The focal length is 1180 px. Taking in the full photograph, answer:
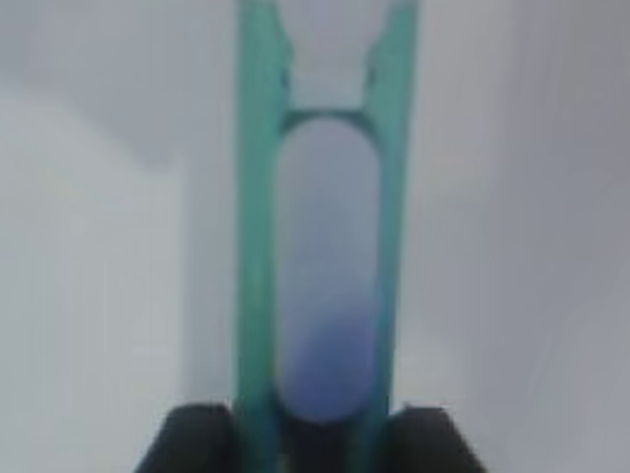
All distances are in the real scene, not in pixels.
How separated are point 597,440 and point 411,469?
0.296 feet

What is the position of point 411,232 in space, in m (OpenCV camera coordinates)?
(0.014, -0.001, 0.171)

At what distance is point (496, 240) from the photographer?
17.3cm

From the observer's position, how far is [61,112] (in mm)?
159

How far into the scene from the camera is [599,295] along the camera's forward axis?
178 millimetres

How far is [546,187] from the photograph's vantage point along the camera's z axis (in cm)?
17.1

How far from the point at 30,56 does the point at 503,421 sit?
0.09m

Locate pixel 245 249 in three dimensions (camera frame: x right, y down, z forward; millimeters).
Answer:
(-10, 2, 169)

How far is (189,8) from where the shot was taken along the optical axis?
156 millimetres

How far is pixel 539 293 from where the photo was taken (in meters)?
0.18

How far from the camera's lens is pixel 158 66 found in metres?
0.16

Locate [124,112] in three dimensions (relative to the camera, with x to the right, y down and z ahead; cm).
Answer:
(-2.6, -1.7, 16.0)

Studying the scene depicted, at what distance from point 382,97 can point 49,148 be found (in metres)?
0.05

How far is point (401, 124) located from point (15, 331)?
0.203ft

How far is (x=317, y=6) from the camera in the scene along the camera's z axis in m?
0.16

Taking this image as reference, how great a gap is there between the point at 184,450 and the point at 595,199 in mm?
87

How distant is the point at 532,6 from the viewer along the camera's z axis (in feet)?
0.53
